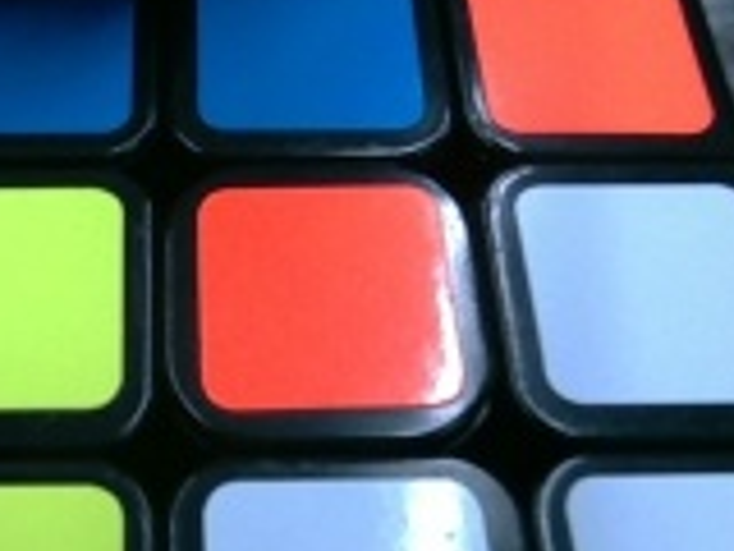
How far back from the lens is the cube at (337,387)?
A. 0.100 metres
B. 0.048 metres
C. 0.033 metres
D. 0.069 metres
D. 0.069 metres

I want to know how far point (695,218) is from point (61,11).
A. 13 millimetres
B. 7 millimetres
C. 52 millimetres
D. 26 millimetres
C. 52 millimetres

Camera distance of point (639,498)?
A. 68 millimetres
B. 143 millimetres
A. 68 millimetres

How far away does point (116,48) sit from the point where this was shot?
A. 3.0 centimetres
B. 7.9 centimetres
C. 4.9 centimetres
B. 7.9 centimetres

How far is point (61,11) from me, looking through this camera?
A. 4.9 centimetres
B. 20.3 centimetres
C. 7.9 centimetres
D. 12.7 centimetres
C. 7.9 centimetres

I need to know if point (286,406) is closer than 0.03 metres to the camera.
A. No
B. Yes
A. No

